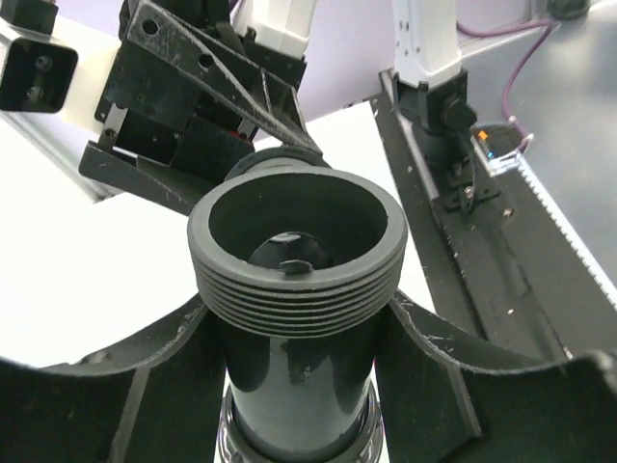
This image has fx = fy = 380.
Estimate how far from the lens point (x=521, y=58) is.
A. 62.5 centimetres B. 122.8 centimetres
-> A.
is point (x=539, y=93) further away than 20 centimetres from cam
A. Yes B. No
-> A.
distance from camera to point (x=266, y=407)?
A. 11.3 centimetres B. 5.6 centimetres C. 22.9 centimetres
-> A.
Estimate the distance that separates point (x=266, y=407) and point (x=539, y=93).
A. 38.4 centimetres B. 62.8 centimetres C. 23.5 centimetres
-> B.
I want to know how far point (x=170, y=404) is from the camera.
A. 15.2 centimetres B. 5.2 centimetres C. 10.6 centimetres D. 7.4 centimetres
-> D.
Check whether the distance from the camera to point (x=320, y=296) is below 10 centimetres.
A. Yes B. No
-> A.
